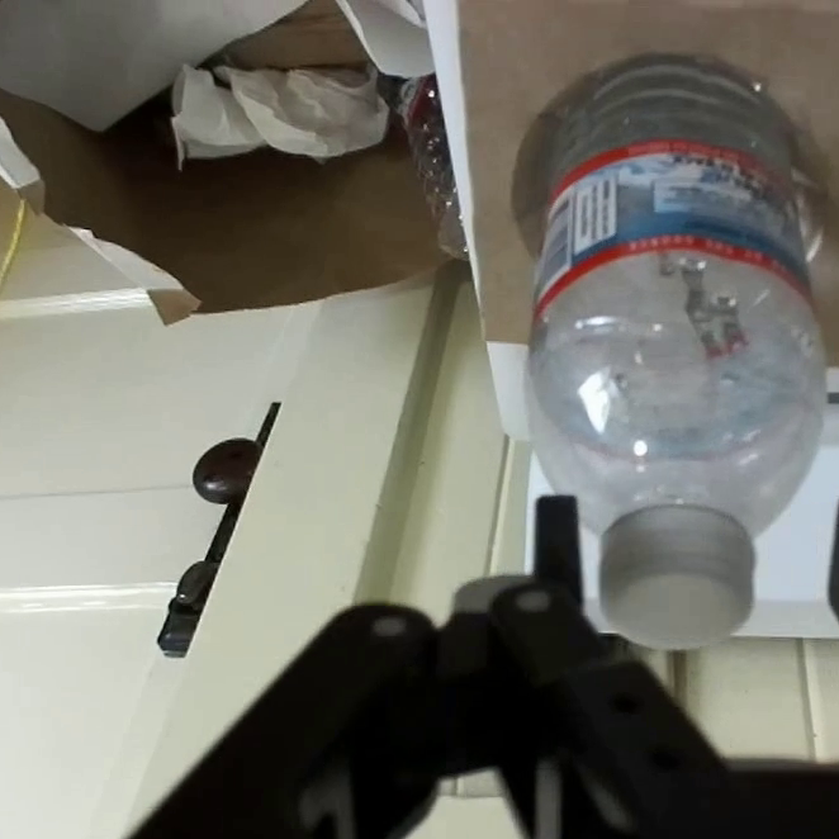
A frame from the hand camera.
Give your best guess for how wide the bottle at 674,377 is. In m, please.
Around 0.058 meters.
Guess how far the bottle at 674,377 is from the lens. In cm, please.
Around 17.1 centimeters.
